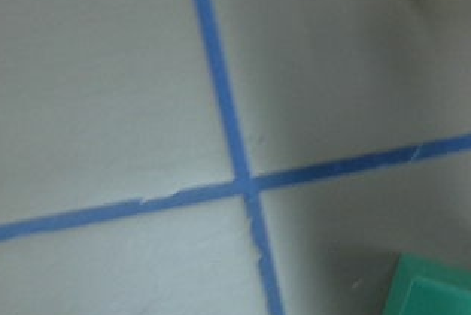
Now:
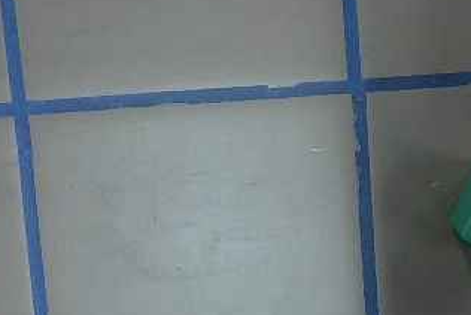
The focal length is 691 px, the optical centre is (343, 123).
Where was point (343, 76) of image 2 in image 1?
[229, 176]
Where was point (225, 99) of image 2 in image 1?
[94, 220]
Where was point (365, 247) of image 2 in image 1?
out of view
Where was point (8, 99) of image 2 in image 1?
out of view
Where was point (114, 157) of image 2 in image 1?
out of view
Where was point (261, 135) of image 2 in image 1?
[142, 256]
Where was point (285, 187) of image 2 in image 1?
[179, 312]
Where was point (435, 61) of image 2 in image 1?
[336, 145]
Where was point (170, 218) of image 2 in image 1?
out of view
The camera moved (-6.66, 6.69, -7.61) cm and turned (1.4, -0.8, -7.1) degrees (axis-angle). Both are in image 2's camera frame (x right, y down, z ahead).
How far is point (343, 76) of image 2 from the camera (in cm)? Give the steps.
Same point in image 1: (229, 176)
Lens distortion: small
Without the rotation = (229, 176) rotated by (-1.4, 0.8, 7.1) degrees = (232, 179)
Parallax in x = 232 - 343 = -111 px
Pixels from centre = 232 - 343 = -111 px
Depth = (focal length * move right - pixels from centre * move ahead) / parallax = (691 * (-6.66) - (-111) * (-7.61)) / (-111) = (-4602.06 - 844.71) / (-111) = -5446.77 / (-111) = 49.1 cm
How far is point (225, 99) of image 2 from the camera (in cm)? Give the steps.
Same point in image 1: (94, 220)
Lens distortion: small
Without the rotation = (94, 220) rotated by (-1.4, 0.8, 7.1) degrees = (93, 206)
Parallax in x = 93 - 225 = -132 px
Pixels from centre = 93 - 343 = -250 px
Depth = (focal length * move right - pixels from centre * move ahead) / parallax = (691 * (-6.66) - (-250) * (-7.61)) / (-132) = (-4602.06 - 1902.5) / (-132) = -6504.56 / (-132) = 49.3 cm
